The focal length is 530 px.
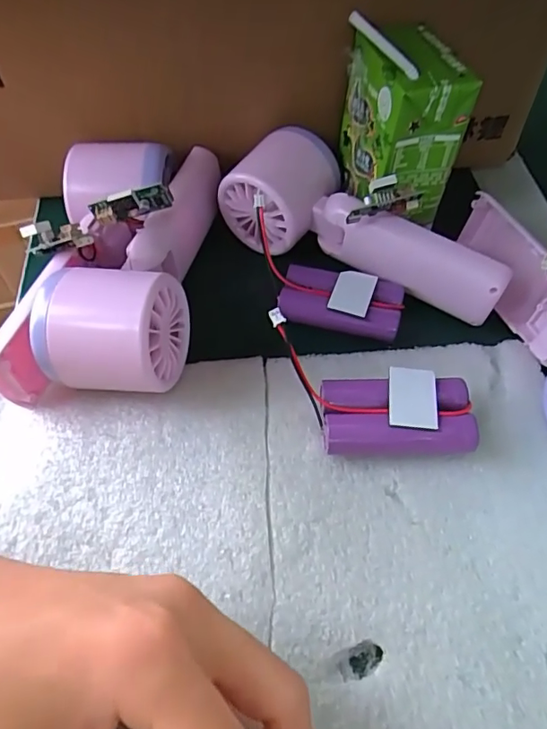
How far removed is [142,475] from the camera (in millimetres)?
236

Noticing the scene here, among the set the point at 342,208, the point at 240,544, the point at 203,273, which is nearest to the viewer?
the point at 240,544

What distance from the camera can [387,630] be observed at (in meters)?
0.20

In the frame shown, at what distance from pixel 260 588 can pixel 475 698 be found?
8.6 centimetres

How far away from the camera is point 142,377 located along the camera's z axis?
236 mm

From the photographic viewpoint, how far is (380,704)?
19.0 cm

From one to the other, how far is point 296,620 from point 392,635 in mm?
37

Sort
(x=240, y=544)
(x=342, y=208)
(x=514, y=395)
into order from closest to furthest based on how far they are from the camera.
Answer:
(x=240, y=544)
(x=514, y=395)
(x=342, y=208)

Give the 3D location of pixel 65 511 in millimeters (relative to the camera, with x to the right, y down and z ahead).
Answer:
(-89, 64, 228)

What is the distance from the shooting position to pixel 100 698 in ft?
0.45

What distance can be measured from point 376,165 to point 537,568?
20.5 cm

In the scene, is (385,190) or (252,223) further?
(252,223)

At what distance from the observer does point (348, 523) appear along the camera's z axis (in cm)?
22.4

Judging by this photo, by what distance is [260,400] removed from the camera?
25.9cm

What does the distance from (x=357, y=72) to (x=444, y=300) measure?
13.0 centimetres

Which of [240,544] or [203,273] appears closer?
[240,544]

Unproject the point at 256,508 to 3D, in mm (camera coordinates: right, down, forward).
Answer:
(-7, 62, 226)

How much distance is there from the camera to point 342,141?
1.033 ft

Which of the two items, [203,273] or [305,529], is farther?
[203,273]

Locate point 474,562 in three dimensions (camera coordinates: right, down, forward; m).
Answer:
(0.083, 0.081, 0.217)

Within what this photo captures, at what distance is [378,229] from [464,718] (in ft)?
0.72

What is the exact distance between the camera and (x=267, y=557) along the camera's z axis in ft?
0.71

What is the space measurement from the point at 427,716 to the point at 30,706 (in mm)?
133
